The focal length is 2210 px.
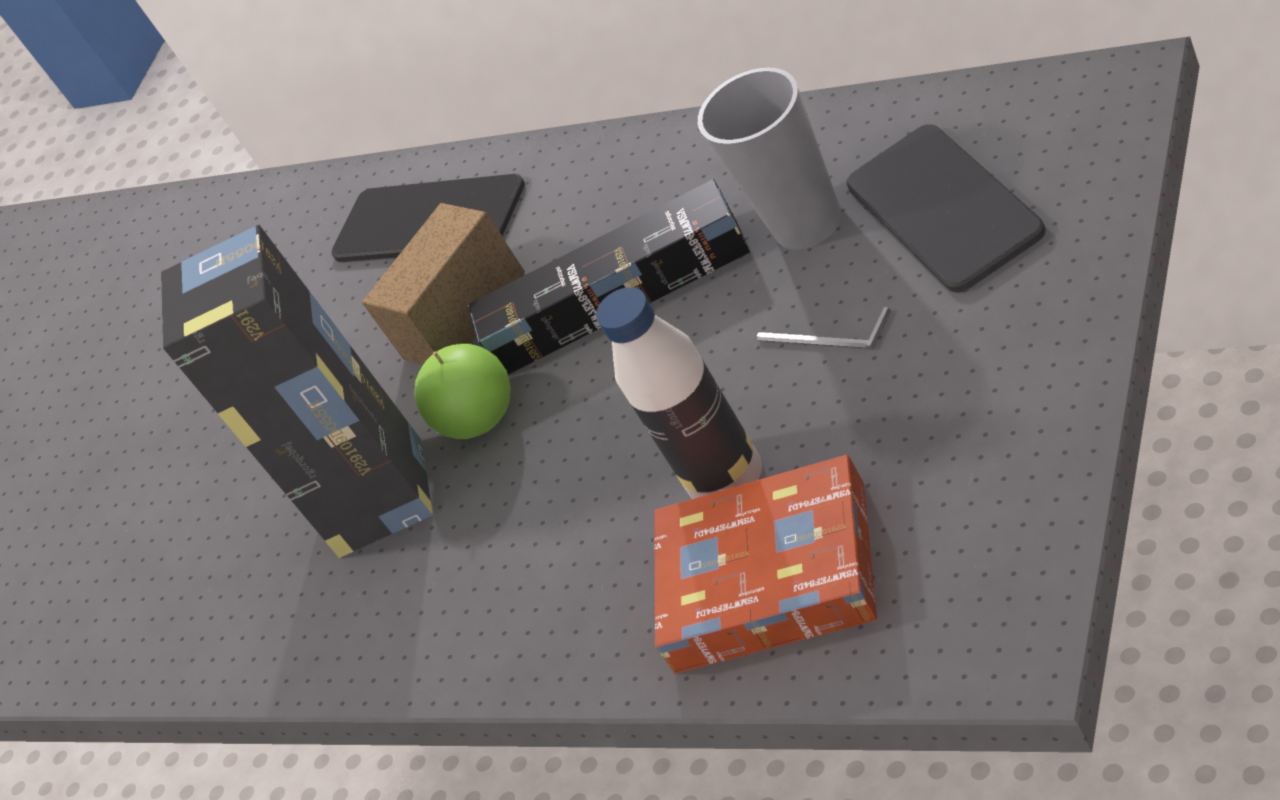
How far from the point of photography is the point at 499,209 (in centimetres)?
157.5

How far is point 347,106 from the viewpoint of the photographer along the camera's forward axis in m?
2.121

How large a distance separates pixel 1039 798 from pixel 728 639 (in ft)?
2.332

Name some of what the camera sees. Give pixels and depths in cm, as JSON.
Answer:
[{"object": "box", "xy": [762, 565], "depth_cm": 122.7}, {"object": "phone", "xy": [410, 206], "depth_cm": 162.3}]

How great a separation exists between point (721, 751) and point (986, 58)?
2.162ft

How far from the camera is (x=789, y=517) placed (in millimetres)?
1242

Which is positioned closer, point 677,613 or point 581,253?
point 677,613

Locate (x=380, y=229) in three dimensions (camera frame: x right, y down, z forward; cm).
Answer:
(-19.0, -12.5, 161.9)

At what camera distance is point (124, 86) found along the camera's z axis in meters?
3.199

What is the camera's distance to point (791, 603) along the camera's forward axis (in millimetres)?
1200

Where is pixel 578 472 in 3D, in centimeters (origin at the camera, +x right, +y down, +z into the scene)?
(-3.8, 4.5, 137.8)

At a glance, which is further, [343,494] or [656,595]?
[343,494]

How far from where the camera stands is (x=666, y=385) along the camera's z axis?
1236 mm

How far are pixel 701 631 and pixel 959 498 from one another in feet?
0.536

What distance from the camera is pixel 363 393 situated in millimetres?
1377

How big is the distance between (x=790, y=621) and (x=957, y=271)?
0.266 metres

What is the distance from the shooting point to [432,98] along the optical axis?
2081mm

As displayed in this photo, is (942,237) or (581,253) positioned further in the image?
(581,253)
